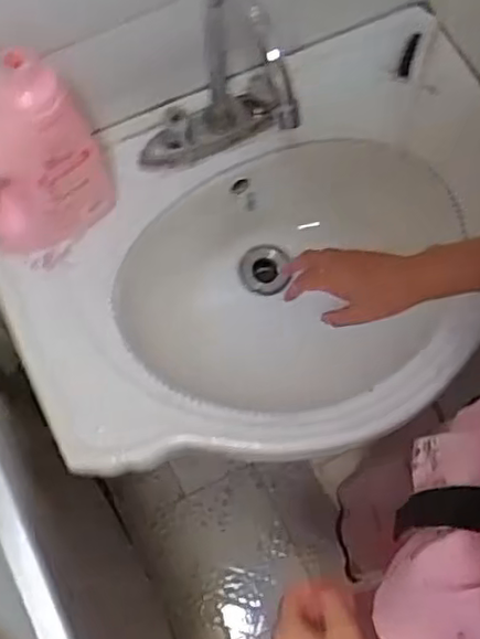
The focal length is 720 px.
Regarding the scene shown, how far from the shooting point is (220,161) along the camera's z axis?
32.56 inches

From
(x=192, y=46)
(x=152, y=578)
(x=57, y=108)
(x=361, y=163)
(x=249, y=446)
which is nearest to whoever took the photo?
(x=57, y=108)

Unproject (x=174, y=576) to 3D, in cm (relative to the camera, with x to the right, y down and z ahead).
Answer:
(-13.2, 52.0, 142.7)

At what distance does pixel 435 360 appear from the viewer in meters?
0.735

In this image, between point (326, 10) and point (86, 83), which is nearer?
point (86, 83)

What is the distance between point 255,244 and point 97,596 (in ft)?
2.761

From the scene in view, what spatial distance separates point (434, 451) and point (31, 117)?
0.448 metres

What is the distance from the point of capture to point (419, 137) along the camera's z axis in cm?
86.7

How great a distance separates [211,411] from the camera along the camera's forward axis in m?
0.717

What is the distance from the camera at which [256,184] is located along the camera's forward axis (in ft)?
2.820

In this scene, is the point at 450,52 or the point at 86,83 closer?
the point at 86,83

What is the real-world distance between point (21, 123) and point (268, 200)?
1.115 feet

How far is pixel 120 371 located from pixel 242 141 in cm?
30.0

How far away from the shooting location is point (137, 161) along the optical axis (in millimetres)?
819

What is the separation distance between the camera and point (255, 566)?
57.28 inches

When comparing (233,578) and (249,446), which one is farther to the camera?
(233,578)

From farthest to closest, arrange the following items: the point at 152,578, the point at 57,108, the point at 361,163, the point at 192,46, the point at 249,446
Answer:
the point at 152,578 > the point at 361,163 > the point at 192,46 > the point at 249,446 > the point at 57,108

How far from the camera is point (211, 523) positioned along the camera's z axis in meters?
1.454

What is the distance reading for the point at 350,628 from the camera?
1.654 ft

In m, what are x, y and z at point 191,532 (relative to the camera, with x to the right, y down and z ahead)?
(-0.099, 0.434, 1.444)

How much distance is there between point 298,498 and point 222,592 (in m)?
0.244

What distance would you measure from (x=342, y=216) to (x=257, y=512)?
2.532 ft

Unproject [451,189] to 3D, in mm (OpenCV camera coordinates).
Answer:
(265, -162, 908)
